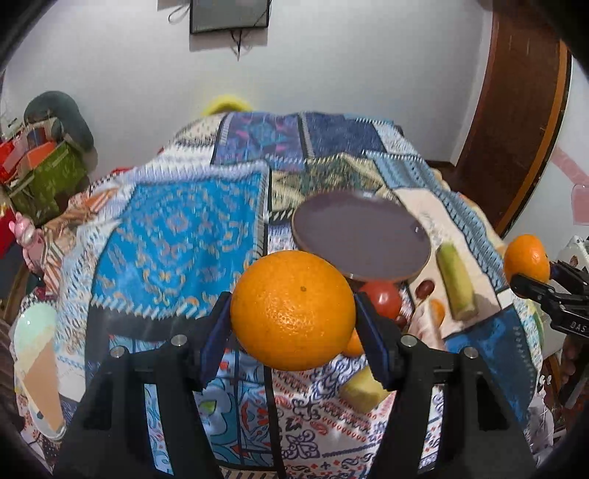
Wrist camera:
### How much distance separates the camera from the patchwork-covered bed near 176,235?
25cm

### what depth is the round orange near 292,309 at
9cm

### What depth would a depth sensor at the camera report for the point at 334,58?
100cm

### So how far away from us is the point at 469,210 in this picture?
36cm

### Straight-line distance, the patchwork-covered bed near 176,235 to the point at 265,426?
23cm

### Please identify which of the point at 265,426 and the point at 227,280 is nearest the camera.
The point at 265,426

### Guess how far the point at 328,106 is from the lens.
123cm

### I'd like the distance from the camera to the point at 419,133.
153cm

